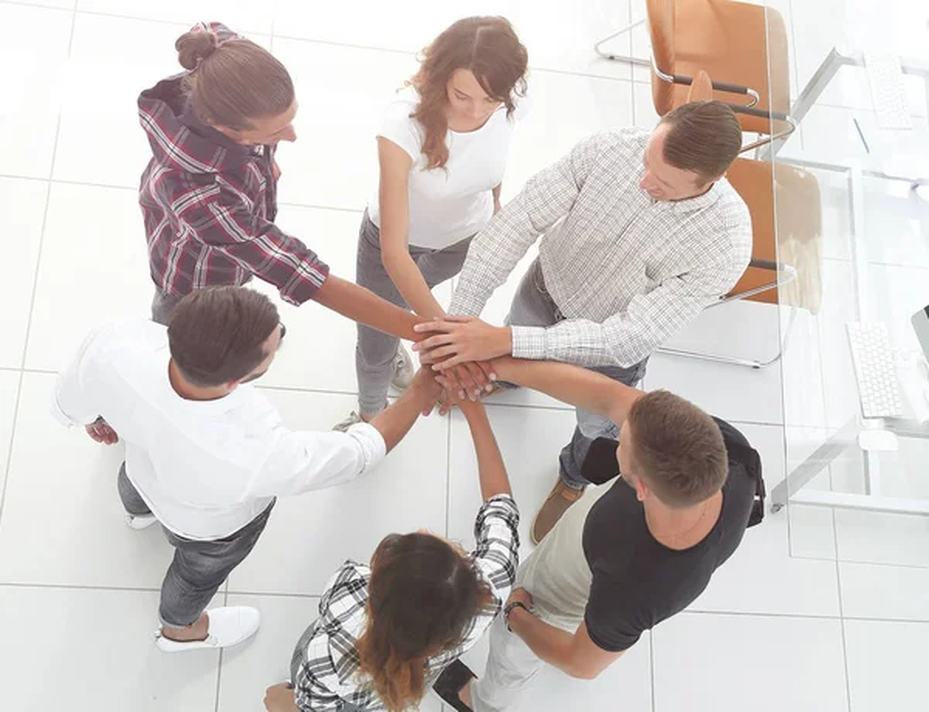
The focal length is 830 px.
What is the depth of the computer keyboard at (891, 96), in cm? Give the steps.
Endpoints: (880, 53), (895, 130)
Actual size ≈ 27.3 cm
Apparent size = √((895 − 880)² + (130 − 53)²) = 78 px
Distance = focal length × actual size ÷ apparent size = 830 × 27.3 ÷ 78 = 290.5 cm
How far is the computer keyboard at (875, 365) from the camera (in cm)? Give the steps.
Endpoints: (867, 323), (884, 418)
Actual size ≈ 28.7 cm
Apparent size = √((884 − 867)² + (418 − 323)²) = 97 px
Distance = focal length × actual size ÷ apparent size = 830 × 28.7 ÷ 97 = 245.6 cm
